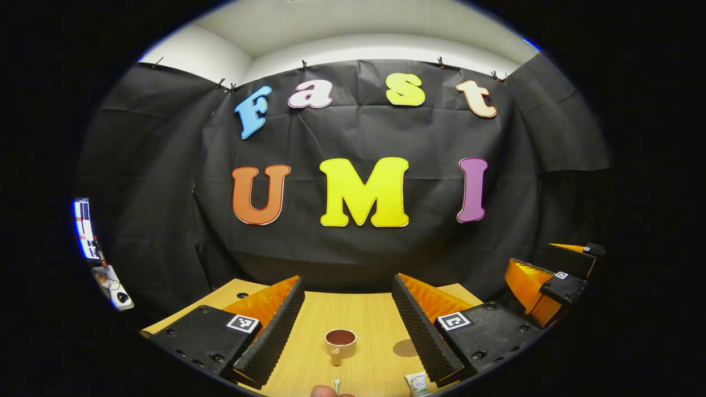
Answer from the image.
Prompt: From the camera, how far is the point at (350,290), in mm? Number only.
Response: 631

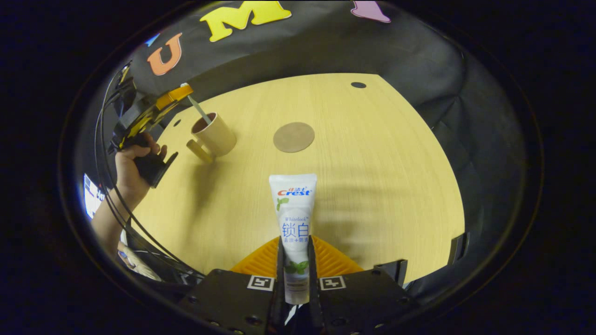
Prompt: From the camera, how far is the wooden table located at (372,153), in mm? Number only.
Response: 274

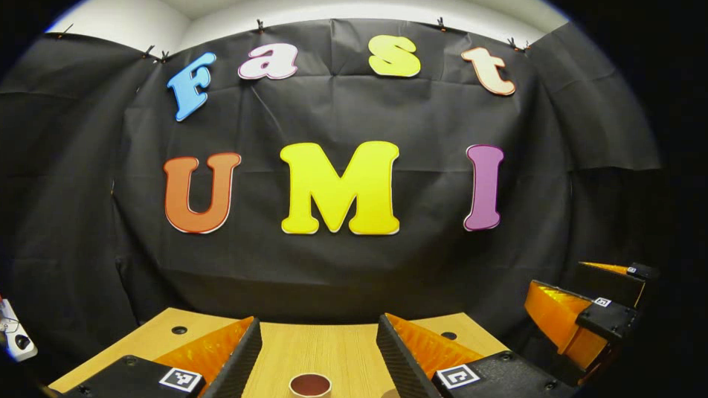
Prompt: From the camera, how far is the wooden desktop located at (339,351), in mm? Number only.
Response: 458

